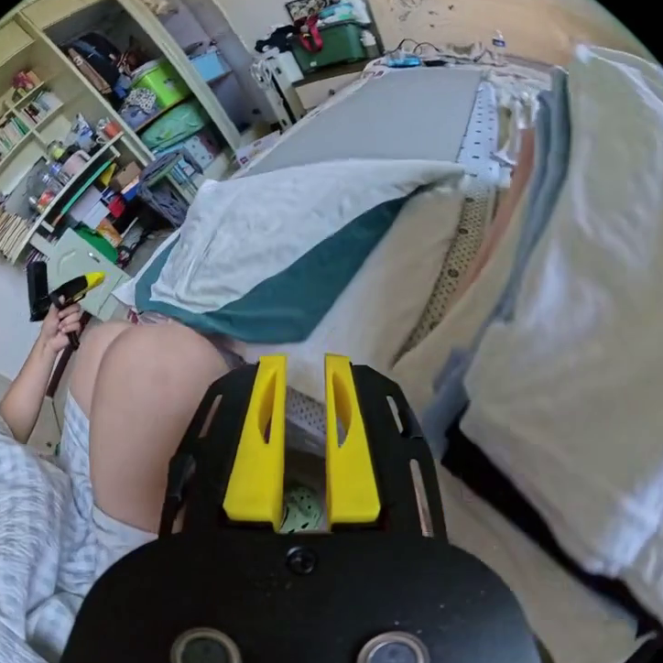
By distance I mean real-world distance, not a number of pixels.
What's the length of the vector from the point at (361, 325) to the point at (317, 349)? 6.0 cm.
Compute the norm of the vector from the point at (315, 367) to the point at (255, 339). 9.9 cm.
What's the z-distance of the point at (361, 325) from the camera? 31.4 cm.
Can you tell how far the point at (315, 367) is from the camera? 30.3 cm.
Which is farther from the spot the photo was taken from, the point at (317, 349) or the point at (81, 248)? The point at (81, 248).
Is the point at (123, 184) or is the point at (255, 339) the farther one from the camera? The point at (123, 184).
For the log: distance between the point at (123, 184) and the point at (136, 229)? 83.4 cm.
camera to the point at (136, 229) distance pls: 259.3 cm.
